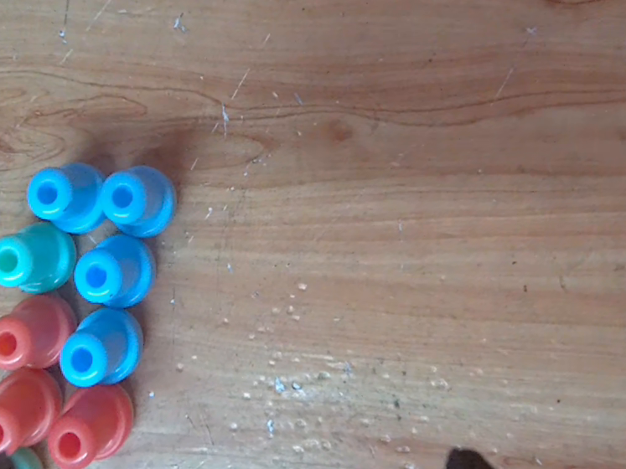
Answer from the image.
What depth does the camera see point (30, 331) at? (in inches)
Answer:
around 7.5 in
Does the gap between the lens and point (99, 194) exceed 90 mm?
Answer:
yes
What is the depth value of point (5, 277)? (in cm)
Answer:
around 19.0 cm
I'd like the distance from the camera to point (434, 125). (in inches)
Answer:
around 9.0 in
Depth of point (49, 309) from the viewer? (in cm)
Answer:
around 20.7 cm
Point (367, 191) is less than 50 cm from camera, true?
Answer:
yes
